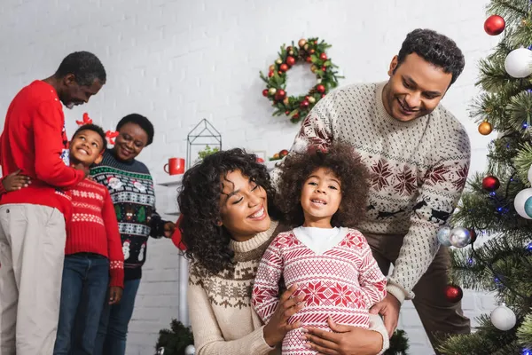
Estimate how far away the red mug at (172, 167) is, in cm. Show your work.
Edge pixels: (163, 166), (185, 166)
Actual size: about 13.3 cm
Size in the image = 185 - 163 = 22 px
Focal length: about 590 px
Depth = focal length * actual size / size in the image = 590 * 13.3 / 22 = 356.7 cm
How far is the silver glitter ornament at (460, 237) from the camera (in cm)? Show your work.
Edge pixels: (449, 237), (471, 237)
Actual size: about 5.7 cm
Size in the image = 471 - 449 = 22 px
Depth = focal length * actual size / size in the image = 590 * 5.7 / 22 = 152.9 cm
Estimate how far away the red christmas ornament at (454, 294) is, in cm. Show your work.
Edge pixels: (454, 284), (454, 303)
Actual size: about 5.3 cm
Size in the image = 303 - 284 = 19 px
Depth = focal length * actual size / size in the image = 590 * 5.3 / 19 = 164.6 cm
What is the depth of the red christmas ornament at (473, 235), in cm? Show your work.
Edge pixels: (472, 228), (472, 243)
Actual size: about 4.2 cm
Size in the image = 243 - 228 = 15 px
Depth = focal length * actual size / size in the image = 590 * 4.2 / 15 = 165.2 cm
